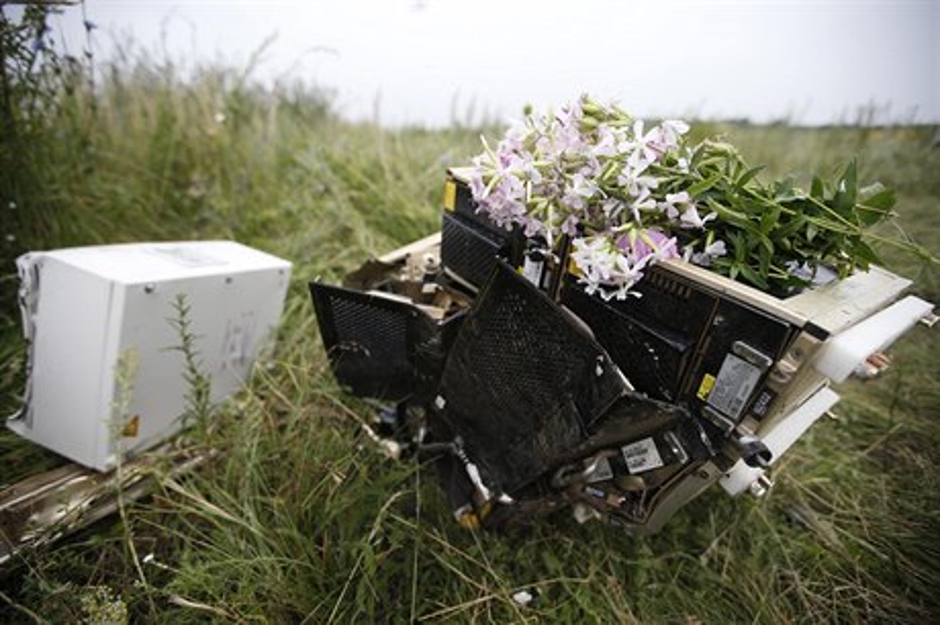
- Need the camera-distance difference: the white metal box located at (x=137, y=338) minus the flower bouquet located at (x=667, y=203). (in cm)
- The white metal box located at (x=137, y=338) sits deeper in the scene than the flower bouquet located at (x=667, y=203), by 20.1 centimeters.
- Let me know the depth of the warning sticker located at (x=734, y=385). (in cm)
- The estimated depth of the warning sticker located at (x=734, y=385) from the camera is 50.1 centimeters.
- Where along the depth axis is the black plastic piece located at (x=524, y=382), counting from the camera, in cm?
- The estimated depth of the black plastic piece located at (x=524, y=382) from the camera is 60.3 centimeters.
- How far does the point at (x=509, y=472) lie from the point of view of this shot, in cm?
- Along the camera's viewing axis, the point at (x=509, y=472) is 64.4 centimeters out.
- How far is the point at (x=509, y=472) to the point at (x=123, y=309), in cm?
- The real-world distance between the point at (x=509, y=472) and the point at (x=123, y=309) is approximately 50.5 centimeters.
- What's the spatial distance between the flower bouquet located at (x=667, y=203) and the black plastic piece located at (x=524, y=382), in cm?
- The straight-line distance between the flower bouquet located at (x=667, y=203) and the black plastic piece located at (x=524, y=382) is 24.0 centimeters.
